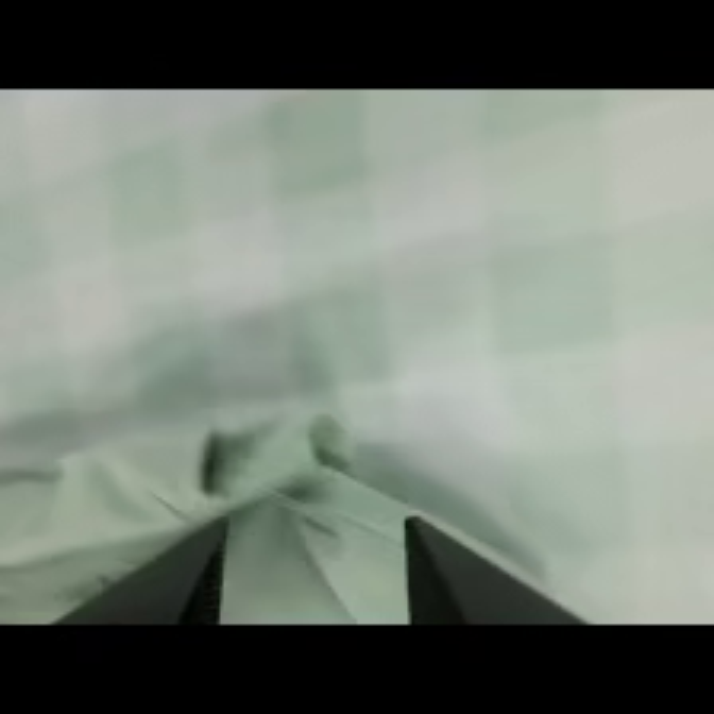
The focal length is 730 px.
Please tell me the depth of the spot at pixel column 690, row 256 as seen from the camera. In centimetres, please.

Approximately 23.5 cm

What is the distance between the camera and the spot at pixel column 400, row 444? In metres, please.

Approximately 0.289 m

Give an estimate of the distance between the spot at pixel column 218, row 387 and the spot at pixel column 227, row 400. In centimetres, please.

Approximately 0.7 cm

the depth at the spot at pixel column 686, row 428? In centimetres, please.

Approximately 24.4 cm

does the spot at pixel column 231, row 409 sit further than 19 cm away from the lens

Yes

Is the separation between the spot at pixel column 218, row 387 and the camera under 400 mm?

Yes

